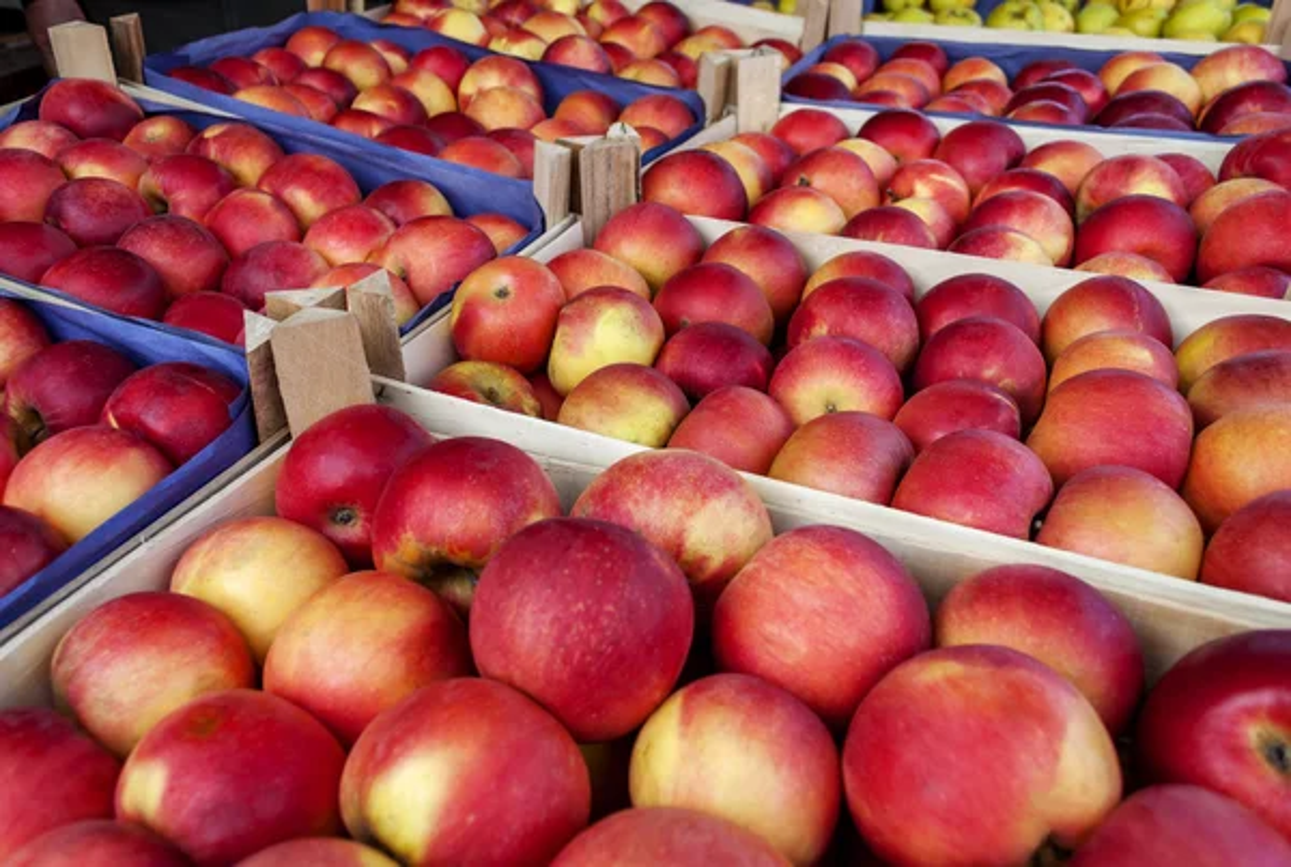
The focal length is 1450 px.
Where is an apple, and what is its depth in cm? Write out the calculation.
Position in the image: (373, 646)
Edges: (265, 685), (459, 620)
Span in the image = √((459 − 265)² + (685 − 620)²) = 205 px
True span ≈ 7.4 cm
Distance from the camera = focal length × true span ÷ span in the image = 1450 × 7.4 ÷ 205 = 52.3 cm
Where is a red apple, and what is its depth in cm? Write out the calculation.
Position in the image: (145, 663)
Edges: (54, 693), (239, 633)
Span in the image = √((239 − 54)² + (693 − 633)²) = 194 px
True span ≈ 7.2 cm
Distance from the camera = focal length × true span ÷ span in the image = 1450 × 7.2 ÷ 194 = 53.8 cm
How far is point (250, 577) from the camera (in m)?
0.57
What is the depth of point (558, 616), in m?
0.49
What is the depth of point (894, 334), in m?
0.78
